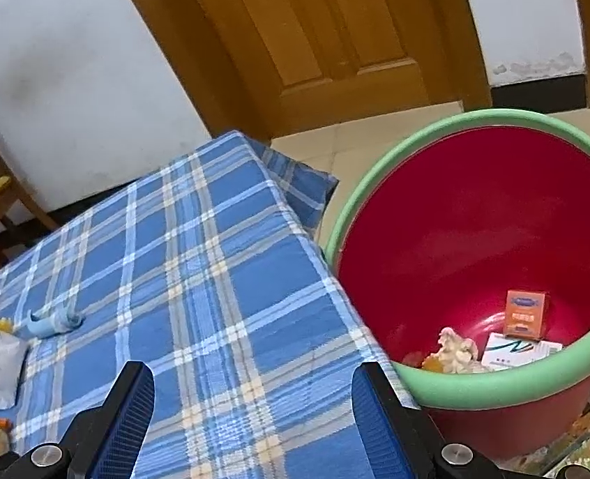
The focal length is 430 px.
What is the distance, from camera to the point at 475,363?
1.368ft

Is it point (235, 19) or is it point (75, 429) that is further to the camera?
point (235, 19)

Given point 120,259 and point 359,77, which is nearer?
point 120,259

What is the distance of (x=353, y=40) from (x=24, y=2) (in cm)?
122.7

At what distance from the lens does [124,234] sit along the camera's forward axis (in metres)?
0.42

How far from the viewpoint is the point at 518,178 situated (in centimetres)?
34.3

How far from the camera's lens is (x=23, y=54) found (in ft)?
4.42

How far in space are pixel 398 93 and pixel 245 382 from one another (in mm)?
1475

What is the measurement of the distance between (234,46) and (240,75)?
0.12 meters

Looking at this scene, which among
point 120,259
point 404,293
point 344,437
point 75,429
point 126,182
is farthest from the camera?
point 126,182

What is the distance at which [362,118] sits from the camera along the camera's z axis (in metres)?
1.61

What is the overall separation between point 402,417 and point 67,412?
254 mm

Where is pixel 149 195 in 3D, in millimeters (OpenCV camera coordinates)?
(-162, -50, 464)

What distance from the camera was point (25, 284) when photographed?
0.43 meters

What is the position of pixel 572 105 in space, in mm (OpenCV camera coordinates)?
(917, -443, 1155)

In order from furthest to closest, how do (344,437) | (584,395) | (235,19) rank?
(235,19) → (584,395) → (344,437)

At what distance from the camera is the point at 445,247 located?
40.9 cm

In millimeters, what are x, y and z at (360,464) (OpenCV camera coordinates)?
(30, 95, 165)

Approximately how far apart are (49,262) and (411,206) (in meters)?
0.40

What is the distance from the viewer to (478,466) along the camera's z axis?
0.07 m

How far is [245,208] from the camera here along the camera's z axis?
1.177 ft

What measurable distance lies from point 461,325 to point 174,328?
1.043 ft

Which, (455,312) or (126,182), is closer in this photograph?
(455,312)
